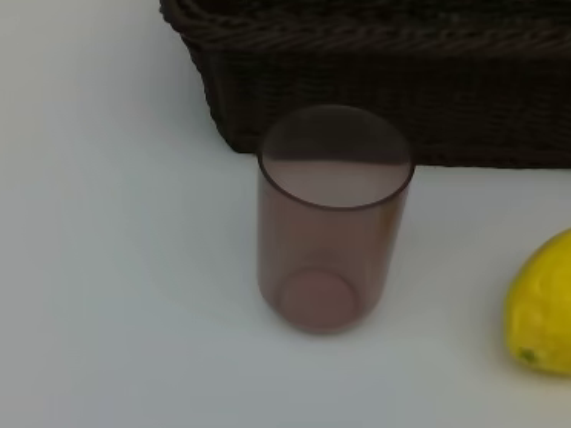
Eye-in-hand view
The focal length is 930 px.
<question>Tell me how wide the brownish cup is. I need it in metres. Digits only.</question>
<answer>0.062</answer>
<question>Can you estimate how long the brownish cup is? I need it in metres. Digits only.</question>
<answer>0.109</answer>
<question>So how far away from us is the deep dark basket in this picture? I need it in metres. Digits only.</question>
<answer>0.469</answer>
